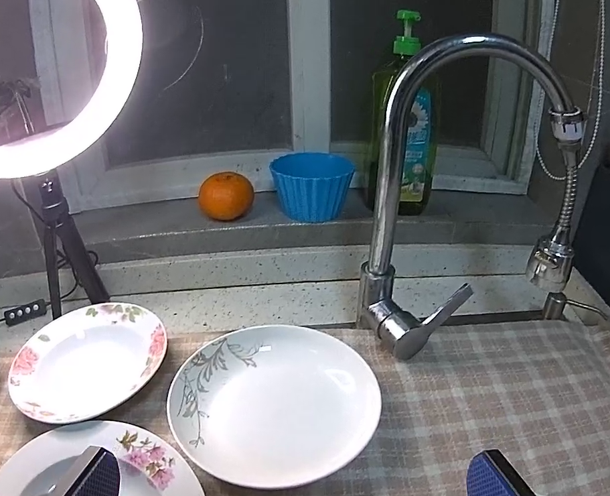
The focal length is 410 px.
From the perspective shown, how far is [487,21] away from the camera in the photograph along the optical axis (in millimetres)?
574

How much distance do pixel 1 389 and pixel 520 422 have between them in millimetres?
550

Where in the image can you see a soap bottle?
(414, 136)

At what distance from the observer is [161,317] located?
0.512 m

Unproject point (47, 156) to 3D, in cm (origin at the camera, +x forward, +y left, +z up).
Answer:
(36.6, 26.2, 10.8)

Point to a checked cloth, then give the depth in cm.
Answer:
(456,401), 35.4 cm

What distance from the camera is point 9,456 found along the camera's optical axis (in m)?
0.278

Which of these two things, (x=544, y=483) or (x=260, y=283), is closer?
(x=544, y=483)

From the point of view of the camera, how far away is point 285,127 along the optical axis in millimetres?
620

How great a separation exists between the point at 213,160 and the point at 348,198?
0.212 m

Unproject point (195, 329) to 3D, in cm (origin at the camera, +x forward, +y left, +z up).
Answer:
(49.3, 13.5, -9.8)

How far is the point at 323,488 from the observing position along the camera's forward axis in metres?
0.279

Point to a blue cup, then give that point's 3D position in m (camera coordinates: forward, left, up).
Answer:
(312,184), at (0.512, -0.009, 0.079)

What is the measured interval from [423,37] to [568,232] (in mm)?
382

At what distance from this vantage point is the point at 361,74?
1.916 feet

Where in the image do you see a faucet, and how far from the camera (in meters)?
(388, 190), 0.367 meters

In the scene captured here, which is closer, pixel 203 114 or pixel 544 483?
pixel 544 483

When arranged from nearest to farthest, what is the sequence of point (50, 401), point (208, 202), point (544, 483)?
1. point (544, 483)
2. point (50, 401)
3. point (208, 202)

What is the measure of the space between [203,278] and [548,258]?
43.2 centimetres

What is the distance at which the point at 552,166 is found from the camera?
1.942 ft

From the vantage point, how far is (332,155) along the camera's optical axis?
587mm
